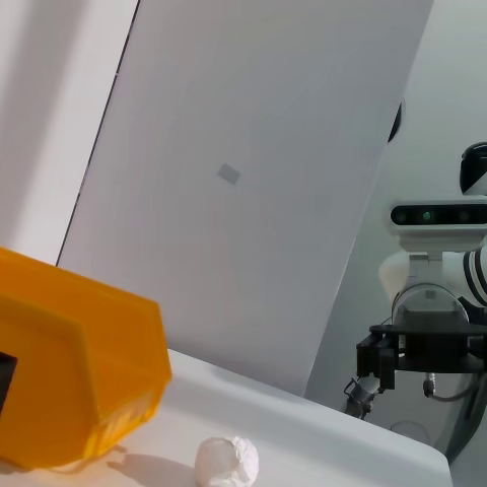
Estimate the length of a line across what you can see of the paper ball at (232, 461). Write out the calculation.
Actual size ≈ 5.2 cm
Edge pixels: (195, 461), (258, 461)
Size in the image = 258 - 195 = 63 px
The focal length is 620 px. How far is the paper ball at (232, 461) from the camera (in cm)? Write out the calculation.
Depth = focal length × actual size / size in the image = 620 × 5.2 / 63 = 51.2 cm
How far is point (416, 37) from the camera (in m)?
0.862
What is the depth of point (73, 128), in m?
0.824
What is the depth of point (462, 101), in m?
2.354
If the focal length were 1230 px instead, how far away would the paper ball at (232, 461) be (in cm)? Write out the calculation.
Depth = focal length × actual size / size in the image = 1230 × 5.2 / 63 = 101.5 cm
